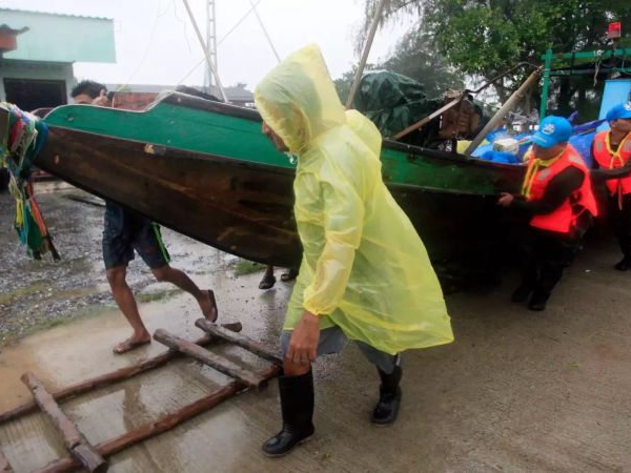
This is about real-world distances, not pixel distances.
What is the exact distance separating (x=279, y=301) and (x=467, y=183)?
5.96 feet

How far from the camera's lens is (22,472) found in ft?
6.98

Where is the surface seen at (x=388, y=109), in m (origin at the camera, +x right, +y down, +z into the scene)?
(0.66, -1.15, 4.57)

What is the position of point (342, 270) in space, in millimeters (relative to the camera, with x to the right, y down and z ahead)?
(95, 125, 1824)

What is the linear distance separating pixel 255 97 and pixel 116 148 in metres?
0.96

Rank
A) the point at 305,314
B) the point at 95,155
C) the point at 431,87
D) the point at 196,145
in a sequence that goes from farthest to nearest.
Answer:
the point at 431,87, the point at 196,145, the point at 95,155, the point at 305,314

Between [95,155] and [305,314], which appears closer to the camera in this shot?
[305,314]

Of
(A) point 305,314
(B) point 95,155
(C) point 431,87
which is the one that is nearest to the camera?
(A) point 305,314

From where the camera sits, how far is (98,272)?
4.95 metres

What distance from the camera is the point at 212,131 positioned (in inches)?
112

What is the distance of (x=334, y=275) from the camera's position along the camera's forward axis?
1.82m

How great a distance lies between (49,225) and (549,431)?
7.11 metres

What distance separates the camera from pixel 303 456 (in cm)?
227

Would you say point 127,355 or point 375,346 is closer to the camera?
point 375,346

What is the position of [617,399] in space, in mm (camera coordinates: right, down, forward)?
(1611, 877, 2788)

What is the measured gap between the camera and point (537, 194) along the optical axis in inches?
150

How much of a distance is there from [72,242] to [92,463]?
484cm

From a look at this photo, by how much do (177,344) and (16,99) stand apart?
10413 mm

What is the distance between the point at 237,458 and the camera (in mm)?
2246

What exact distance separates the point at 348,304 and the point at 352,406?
34.4 inches

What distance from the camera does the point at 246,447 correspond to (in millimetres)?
2327

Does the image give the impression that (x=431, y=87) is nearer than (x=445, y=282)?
No

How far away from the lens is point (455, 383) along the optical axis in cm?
295
